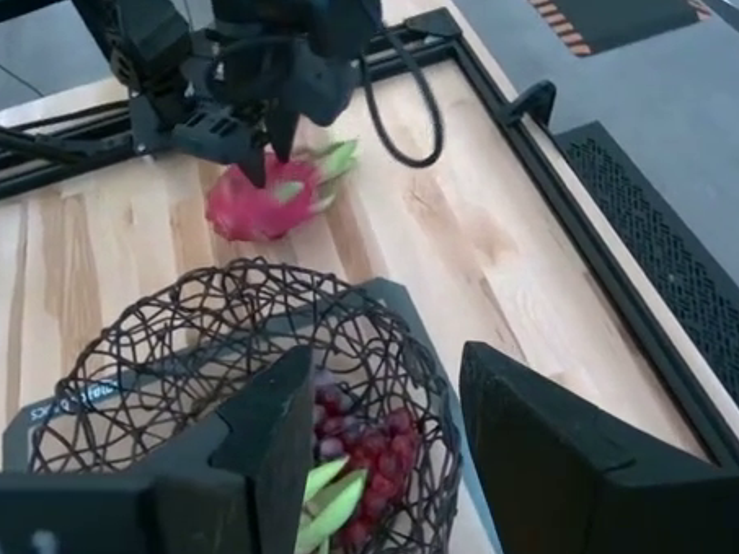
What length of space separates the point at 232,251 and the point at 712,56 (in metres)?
1.992

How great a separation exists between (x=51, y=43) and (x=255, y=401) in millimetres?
2601

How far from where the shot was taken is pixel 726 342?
75.6 cm

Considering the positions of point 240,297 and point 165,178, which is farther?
point 165,178

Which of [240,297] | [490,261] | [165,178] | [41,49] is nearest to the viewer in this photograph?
[240,297]

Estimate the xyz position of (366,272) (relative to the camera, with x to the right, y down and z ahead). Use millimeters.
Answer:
(-4, -4, 552)

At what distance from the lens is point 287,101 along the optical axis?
1.382 ft

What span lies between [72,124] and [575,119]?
1553 millimetres

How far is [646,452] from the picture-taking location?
6.4cm

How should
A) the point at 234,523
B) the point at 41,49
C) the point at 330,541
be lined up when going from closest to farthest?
1. the point at 234,523
2. the point at 330,541
3. the point at 41,49

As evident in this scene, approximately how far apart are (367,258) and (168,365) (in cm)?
23.1

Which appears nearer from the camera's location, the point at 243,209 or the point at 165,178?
the point at 243,209

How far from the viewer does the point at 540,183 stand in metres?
0.579

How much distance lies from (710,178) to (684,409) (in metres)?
1.426

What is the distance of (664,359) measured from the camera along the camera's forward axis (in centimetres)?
46.8

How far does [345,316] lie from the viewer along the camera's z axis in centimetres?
44.5

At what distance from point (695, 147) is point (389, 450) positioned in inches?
67.08

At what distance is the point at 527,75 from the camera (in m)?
1.875

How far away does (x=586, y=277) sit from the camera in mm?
526

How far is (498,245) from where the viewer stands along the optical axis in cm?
55.4

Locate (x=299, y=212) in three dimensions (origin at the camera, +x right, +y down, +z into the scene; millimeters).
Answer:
(-76, -69, 558)

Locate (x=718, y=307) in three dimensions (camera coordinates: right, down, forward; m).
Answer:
(0.506, 0.044, 0.784)

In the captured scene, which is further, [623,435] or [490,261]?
[490,261]
